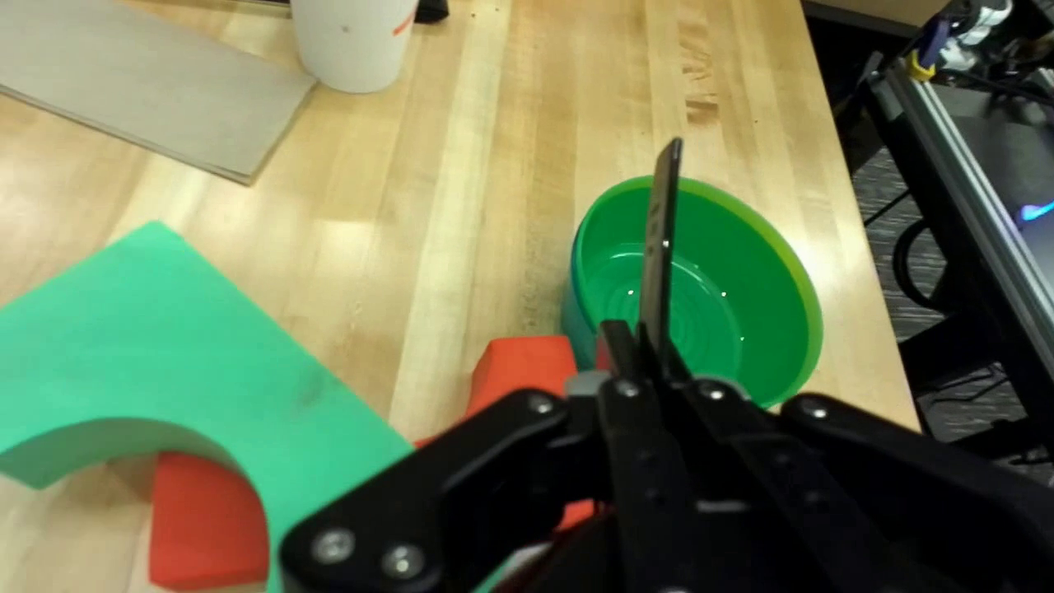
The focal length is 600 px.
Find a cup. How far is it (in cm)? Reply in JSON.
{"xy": [352, 31], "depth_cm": 31.1}
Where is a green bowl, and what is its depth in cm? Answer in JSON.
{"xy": [744, 305], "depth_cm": 31.6}
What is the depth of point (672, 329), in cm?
31.2
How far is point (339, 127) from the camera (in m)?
0.340
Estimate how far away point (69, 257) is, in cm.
26.4
